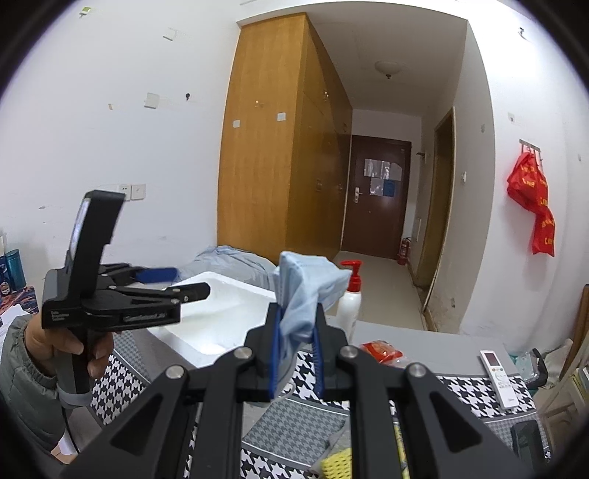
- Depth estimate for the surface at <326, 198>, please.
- roughly 2.409 m
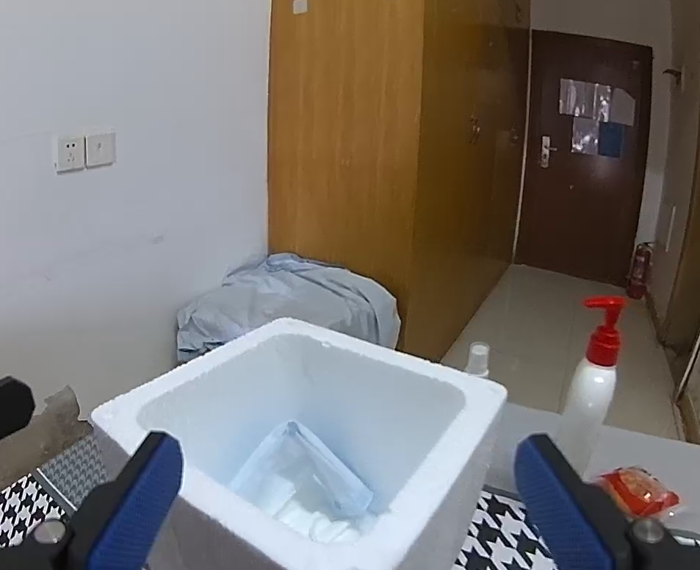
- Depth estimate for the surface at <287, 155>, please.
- roughly 1.578 m
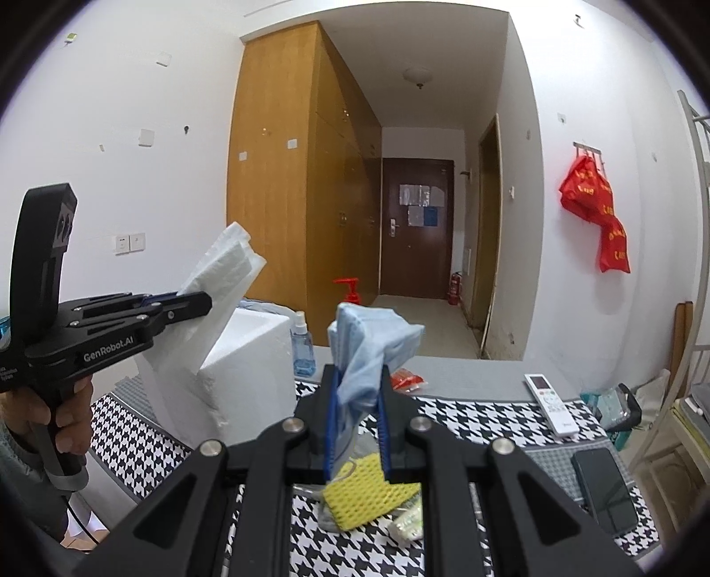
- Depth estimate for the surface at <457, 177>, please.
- roughly 3.361 m
